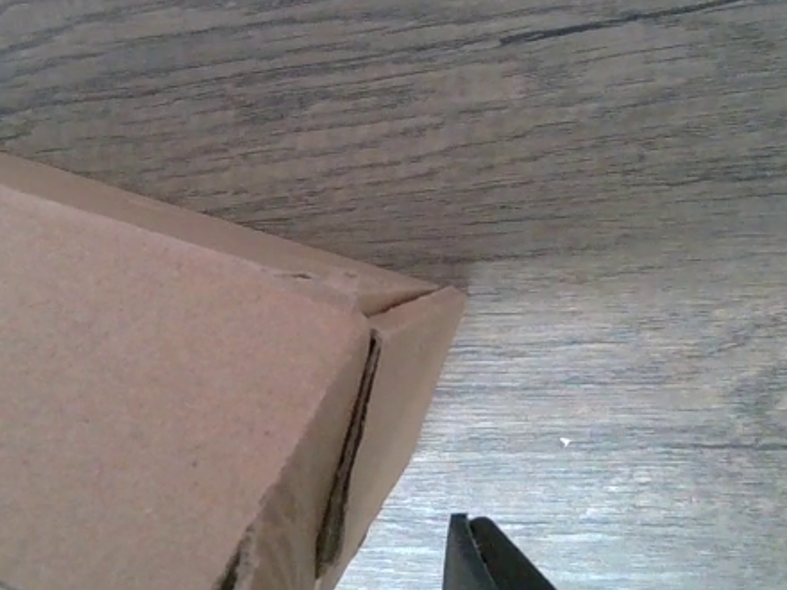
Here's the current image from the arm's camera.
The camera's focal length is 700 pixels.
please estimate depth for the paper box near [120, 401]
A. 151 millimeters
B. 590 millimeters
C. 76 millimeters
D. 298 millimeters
C.
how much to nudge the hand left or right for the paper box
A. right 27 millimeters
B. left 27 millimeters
B.
